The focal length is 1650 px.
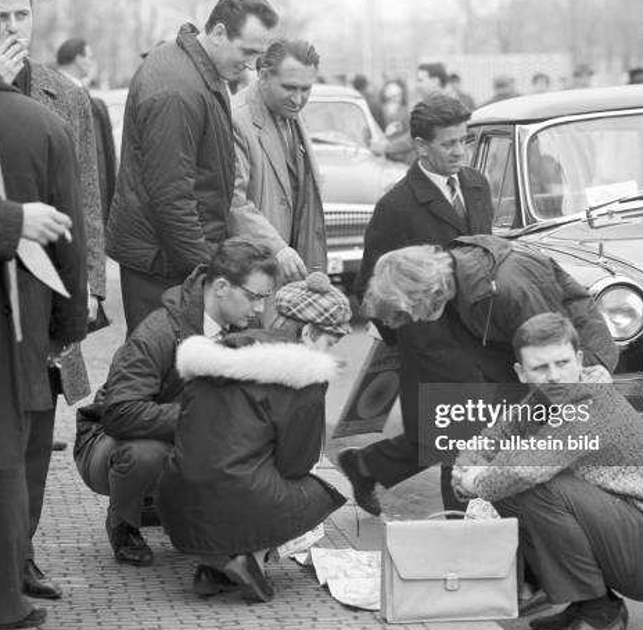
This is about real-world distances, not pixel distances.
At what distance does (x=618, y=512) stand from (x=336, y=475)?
2525mm

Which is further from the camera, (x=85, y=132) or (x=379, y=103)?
(x=379, y=103)

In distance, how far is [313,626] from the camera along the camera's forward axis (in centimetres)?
516

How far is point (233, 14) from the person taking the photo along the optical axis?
252 inches

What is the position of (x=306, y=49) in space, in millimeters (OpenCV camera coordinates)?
(-60, -1093, 6765)

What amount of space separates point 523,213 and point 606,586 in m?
2.72

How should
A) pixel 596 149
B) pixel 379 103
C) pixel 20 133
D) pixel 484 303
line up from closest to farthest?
pixel 20 133 → pixel 484 303 → pixel 596 149 → pixel 379 103

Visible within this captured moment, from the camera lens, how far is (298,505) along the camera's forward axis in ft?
17.9

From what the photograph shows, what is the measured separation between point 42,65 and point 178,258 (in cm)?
88

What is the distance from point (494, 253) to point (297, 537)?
1.22 metres

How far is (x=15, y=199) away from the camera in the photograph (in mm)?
4745

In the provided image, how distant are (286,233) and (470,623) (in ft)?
7.36

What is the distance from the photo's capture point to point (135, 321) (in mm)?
6558

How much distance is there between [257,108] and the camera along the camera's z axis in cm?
688

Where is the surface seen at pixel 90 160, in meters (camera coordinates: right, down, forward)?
(-0.88, -0.59, 6.26)

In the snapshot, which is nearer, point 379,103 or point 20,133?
point 20,133

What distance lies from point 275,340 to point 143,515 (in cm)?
114

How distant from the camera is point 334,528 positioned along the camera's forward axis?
651 cm

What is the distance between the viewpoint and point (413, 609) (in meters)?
5.20

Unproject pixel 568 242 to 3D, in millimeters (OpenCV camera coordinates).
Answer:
(1027, -302, 6815)

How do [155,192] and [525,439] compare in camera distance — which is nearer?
[525,439]

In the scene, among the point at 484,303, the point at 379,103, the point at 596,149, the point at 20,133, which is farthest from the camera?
the point at 379,103

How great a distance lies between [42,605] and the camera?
5.39 meters
